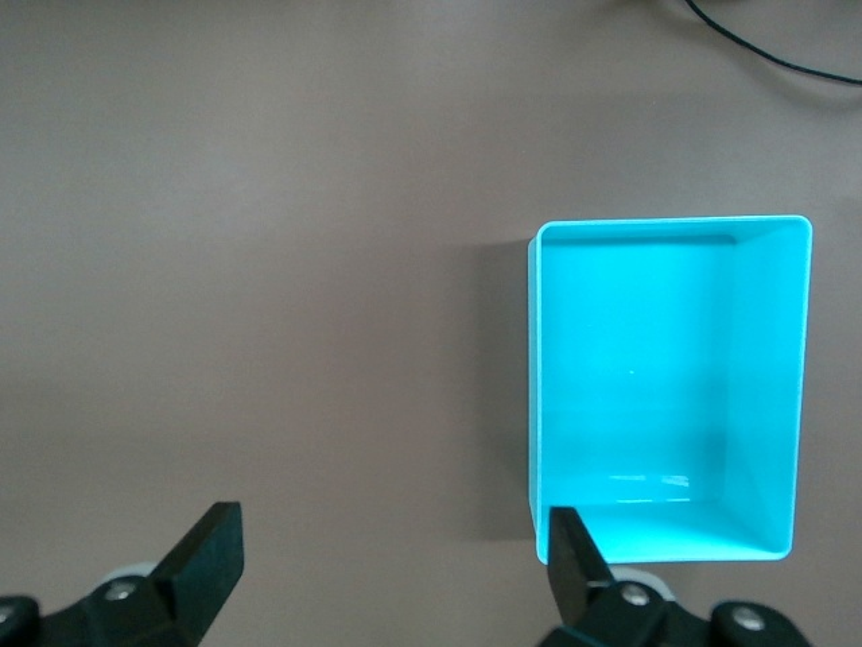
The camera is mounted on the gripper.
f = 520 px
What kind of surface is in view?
It is a plain, smooth, grey-brown surface.
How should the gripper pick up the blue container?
Pinch one of its side walls at the rim with a gentle grip and lift it straight up, so the thin plastic doesn't bend.
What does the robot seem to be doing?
The gripper is open near an empty container, perhaps about to grasp it or having just put it down, though the photo doesn't make the task certain.
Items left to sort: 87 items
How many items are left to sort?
87 items
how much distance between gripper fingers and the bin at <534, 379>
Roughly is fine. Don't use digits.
thirty-eight centimetres
